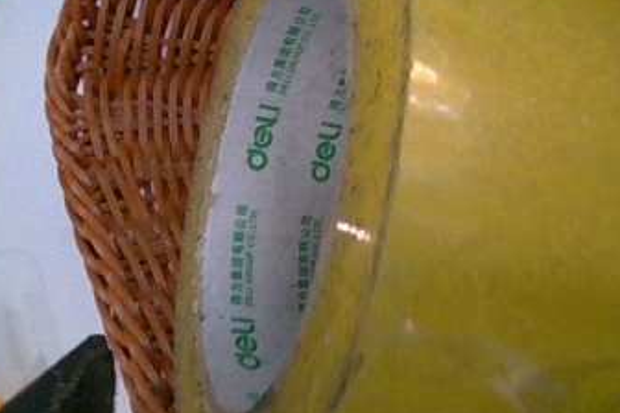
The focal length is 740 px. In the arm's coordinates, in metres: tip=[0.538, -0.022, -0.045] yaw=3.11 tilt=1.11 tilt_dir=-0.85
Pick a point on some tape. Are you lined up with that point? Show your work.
Tape: at (515, 205)
Going straight down, the gripper lands at: (388, 359)
Gap right in the image ≈ 0.033 m
Gap up in the image ≈ 0.015 m
Image right, in the arm's axes = (cos(yaw), sin(yaw)) = (cos(3.11), sin(3.11)) = (-1.000, 0.032)
Image up, in the arm's axes = (-sin(yaw), cos(yaw)) = (-0.032, -1.000)
Move = gap right × image right + gap up × image up = 0.033 × (-1.000, 0.032) + 0.015 × (-0.032, -1.000) = (-0.033, -0.014) m
New position = tip + move = (0.538, -0.022) + (-0.033, -0.014) = (0.505, -0.036) m
Distance to move = √((-0.033)² + (-0.014)²) = 0.036 m
Lined up (within 0.02 m)? 0.036 ≥ 0.02, so no
